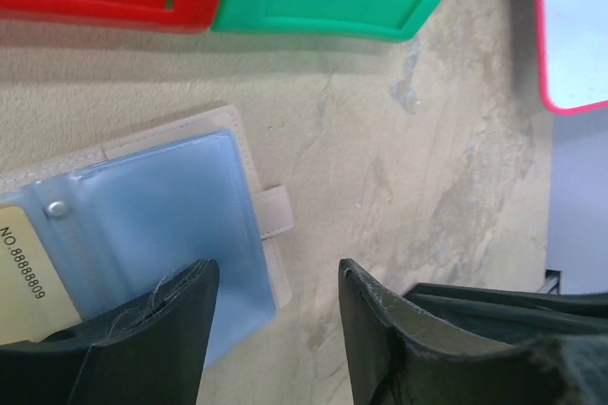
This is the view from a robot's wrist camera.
In this image, the yellow card sits on the gripper's left.
